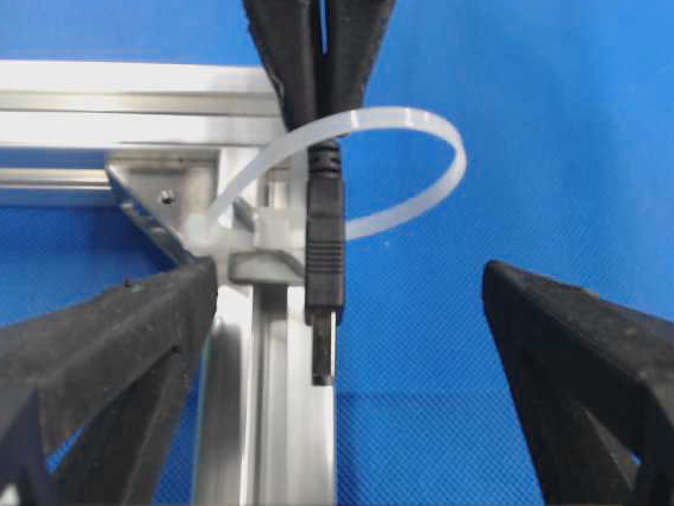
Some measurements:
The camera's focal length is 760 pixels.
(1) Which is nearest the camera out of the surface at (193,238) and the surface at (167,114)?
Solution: surface at (193,238)
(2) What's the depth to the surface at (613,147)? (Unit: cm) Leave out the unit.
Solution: 24
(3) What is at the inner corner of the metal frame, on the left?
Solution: It is a silver metal corner bracket.
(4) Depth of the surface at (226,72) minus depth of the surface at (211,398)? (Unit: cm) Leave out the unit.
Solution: 4
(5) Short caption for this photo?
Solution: Thin black part by an aluminium frame
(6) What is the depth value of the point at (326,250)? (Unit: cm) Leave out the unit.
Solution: 14
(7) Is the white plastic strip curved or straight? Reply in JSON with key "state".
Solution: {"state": "curved"}
